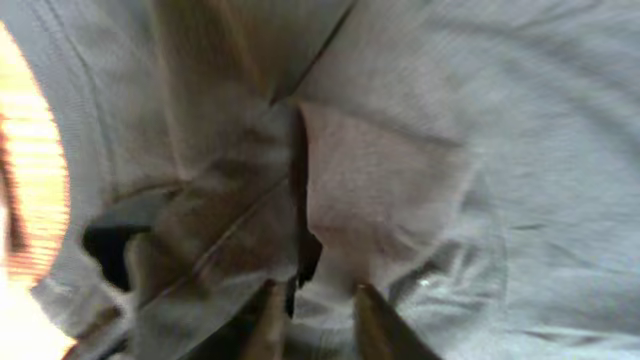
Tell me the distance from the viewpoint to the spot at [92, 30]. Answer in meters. ~0.122 meters
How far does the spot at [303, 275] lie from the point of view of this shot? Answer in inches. ~5.5 inches
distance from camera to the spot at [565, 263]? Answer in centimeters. ~15.8 centimeters
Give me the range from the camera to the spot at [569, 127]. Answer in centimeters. ~13.5 centimeters
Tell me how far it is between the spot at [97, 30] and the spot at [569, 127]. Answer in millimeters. ~193 millimeters
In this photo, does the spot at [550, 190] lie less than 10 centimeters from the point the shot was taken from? no
